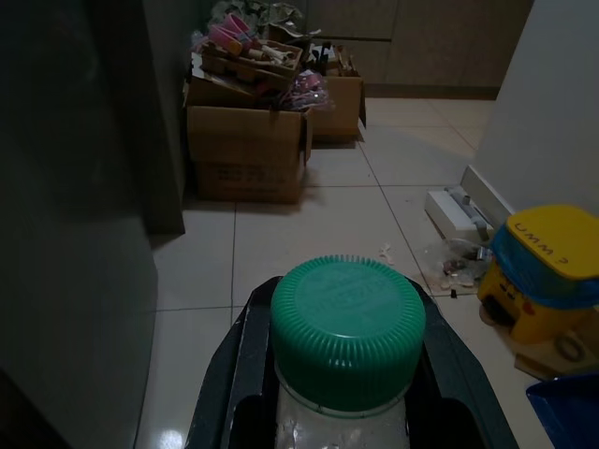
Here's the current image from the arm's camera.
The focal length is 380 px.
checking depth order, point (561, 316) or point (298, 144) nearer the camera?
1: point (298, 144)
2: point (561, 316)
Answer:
2: point (561, 316)
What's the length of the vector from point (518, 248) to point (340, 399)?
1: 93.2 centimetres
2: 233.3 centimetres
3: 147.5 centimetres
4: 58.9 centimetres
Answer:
1: 93.2 centimetres
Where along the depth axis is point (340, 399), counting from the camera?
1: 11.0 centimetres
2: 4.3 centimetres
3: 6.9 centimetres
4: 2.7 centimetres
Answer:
3: 6.9 centimetres
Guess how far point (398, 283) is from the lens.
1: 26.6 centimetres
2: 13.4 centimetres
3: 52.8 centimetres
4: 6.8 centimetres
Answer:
4: 6.8 centimetres
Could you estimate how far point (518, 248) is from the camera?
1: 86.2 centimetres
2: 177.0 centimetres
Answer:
1: 86.2 centimetres
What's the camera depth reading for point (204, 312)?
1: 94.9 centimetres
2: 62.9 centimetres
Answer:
1: 94.9 centimetres
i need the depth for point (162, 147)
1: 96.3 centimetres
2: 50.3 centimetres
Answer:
1: 96.3 centimetres
